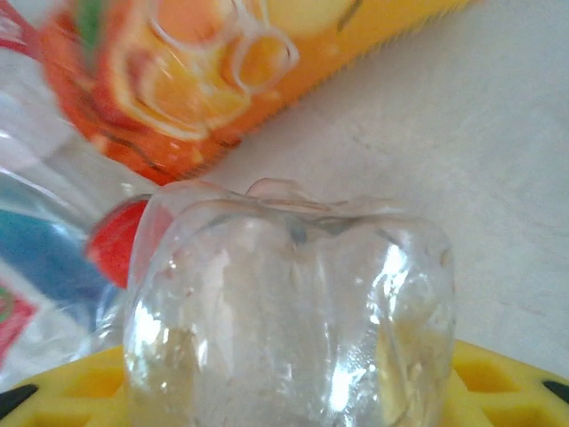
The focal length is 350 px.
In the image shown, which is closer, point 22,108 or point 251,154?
point 251,154

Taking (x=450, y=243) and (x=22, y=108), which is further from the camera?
(x=22, y=108)

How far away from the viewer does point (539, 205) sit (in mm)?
121

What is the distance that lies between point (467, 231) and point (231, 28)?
0.10 m

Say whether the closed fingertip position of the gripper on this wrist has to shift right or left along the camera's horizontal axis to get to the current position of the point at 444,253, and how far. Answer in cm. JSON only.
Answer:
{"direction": "right", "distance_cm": 6.0}

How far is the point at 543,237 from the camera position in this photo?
0.400 feet

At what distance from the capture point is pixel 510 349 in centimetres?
12.8

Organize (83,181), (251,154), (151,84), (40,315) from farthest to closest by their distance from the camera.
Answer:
(83,181)
(251,154)
(40,315)
(151,84)

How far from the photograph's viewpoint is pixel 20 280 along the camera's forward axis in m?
0.12

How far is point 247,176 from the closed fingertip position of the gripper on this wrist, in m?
0.07

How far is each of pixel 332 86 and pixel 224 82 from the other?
0.191 ft

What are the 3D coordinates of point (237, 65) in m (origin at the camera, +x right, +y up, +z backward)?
(-0.011, 0.038, -0.087)

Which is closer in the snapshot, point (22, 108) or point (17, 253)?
point (17, 253)

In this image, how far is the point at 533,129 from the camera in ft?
0.39

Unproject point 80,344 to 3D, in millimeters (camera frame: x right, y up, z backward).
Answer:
(-70, -45, -121)

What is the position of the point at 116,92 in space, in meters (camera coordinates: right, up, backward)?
(-0.043, 0.032, -0.091)

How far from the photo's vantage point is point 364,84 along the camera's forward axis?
13.1 centimetres

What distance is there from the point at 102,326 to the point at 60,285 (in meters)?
0.02

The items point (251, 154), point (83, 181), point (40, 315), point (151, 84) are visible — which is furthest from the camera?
point (83, 181)

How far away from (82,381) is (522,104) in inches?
5.90

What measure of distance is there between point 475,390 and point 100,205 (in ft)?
0.53

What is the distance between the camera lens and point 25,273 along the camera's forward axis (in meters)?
0.12

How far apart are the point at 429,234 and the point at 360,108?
54mm

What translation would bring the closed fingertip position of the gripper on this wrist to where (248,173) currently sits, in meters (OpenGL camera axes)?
(-0.015, 0.052, -0.053)

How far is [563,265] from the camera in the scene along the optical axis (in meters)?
0.12

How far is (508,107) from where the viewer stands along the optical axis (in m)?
0.12

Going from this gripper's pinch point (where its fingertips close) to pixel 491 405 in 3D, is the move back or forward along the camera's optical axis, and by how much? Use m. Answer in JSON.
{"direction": "back", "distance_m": 0.036}
